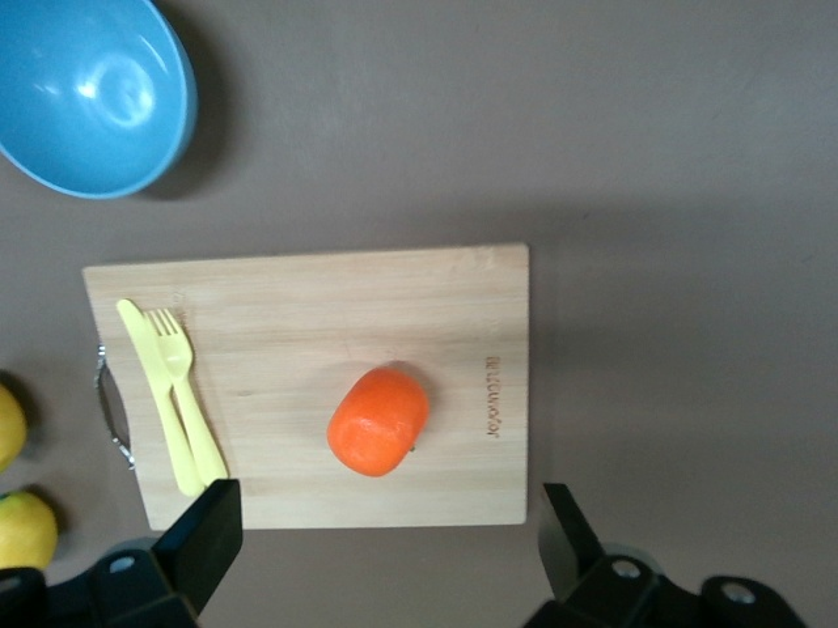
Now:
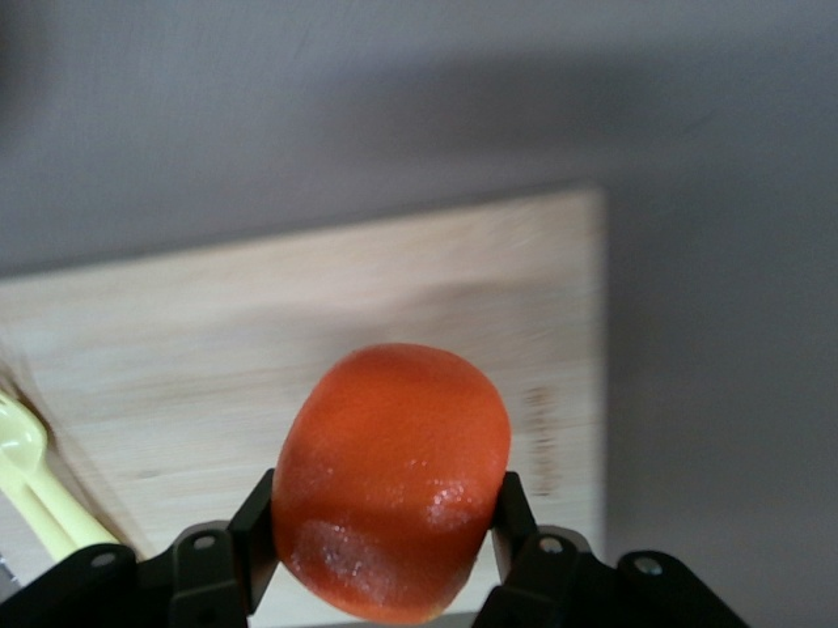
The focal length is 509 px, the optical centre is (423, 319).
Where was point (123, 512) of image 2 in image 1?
[221, 419]
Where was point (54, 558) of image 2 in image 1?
[168, 449]
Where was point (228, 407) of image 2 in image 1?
[307, 351]
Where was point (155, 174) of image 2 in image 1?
[294, 211]
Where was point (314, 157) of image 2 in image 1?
[381, 212]
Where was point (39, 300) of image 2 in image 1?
[215, 272]
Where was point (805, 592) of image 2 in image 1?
[667, 536]
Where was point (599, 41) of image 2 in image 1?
[532, 171]
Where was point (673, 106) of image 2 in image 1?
[570, 206]
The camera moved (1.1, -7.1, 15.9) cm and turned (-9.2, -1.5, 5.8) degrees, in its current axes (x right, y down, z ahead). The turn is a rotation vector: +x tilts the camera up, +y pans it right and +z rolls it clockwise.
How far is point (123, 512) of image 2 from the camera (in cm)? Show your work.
Same point in image 1: (221, 419)
Lens distortion: small
Without the rotation = (221, 419) rotated by (9.2, 1.5, -5.8) degrees = (247, 354)
Disparity in y = 354 - 512 = -158 px
Pixels from centre = 354 - 319 = 35 px
Depth = (focal length * move down - pixels from centre * move ahead) / disparity = (509 * (-7.1) - 35 * 15.9) / (-158) = (-3613.9 - 556.5) / (-158) = -4170.4 / (-158) = 26.4 cm
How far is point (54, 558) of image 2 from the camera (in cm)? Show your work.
Same point in image 1: (168, 449)
Lens distortion: small
Without the rotation = (168, 449) rotated by (9.2, 1.5, -5.8) degrees = (202, 387)
Disparity in y = 387 - 558 = -171 px
Pixels from centre = 387 - 319 = 68 px
Depth = (focal length * move down - pixels from centre * move ahead) / disparity = (509 * (-7.1) - 68 * 15.9) / (-171) = (-3613.9 - 1081.2) / (-171) = -4695.1 / (-171) = 27.5 cm
